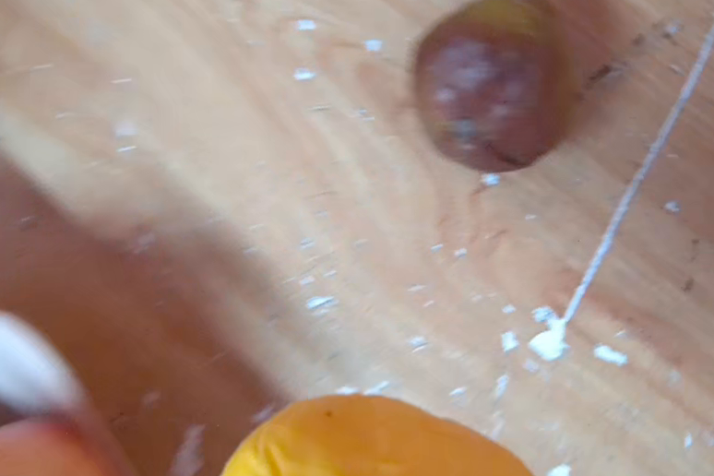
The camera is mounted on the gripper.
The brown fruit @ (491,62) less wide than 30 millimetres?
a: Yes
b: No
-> b
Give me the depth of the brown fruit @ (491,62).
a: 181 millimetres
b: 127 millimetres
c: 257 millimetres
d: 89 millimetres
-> a
